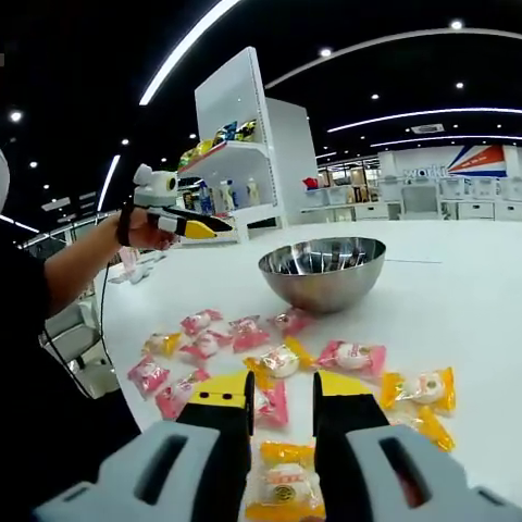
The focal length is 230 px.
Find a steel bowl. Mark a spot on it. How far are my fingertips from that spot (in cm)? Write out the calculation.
Where the fingertips would meet: at (301, 356), depth ≈ 12.8 cm
Steel bowl: at (322, 276), depth ≈ 26.5 cm
Ahead = object depth - fingertip depth = 26.5 - 12.8 = 13.7 cm
Right of the fingertips ≈ 3.5 cm
Down from the fingertips ≈ -3.9 cm
Straight-line distance = √(ahead² + right² + down²) = √(13.7² + 3.5² + (-3.9)²) = 14.7 cm
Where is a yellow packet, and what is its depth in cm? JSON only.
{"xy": [431, 388], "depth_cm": 14.5}
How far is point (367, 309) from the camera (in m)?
0.33
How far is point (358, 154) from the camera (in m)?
5.76
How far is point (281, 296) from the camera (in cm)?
32.4
